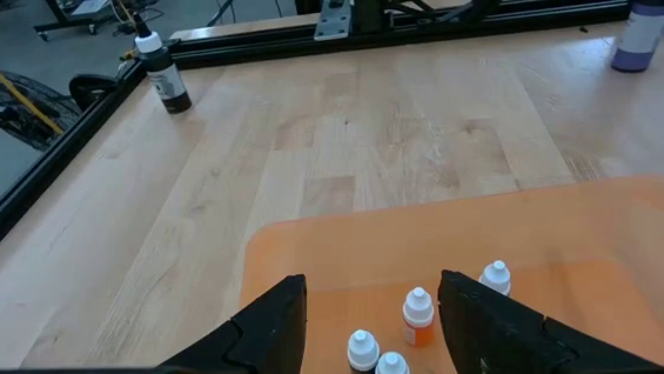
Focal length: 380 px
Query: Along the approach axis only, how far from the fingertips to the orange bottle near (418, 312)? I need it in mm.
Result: 83 millimeters
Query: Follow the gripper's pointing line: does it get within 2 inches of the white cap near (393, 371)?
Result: No
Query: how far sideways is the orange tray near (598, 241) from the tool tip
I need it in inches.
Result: Right by 6.8 inches
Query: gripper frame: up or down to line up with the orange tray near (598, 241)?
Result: Down
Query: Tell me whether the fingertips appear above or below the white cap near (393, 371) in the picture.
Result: Above
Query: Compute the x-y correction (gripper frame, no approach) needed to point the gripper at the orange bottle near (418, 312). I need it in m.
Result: Right by 0.036 meters; down by 0.067 meters
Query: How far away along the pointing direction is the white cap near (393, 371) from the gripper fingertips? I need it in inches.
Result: 2.2 inches
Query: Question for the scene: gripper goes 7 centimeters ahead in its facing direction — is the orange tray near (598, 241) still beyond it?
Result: Yes
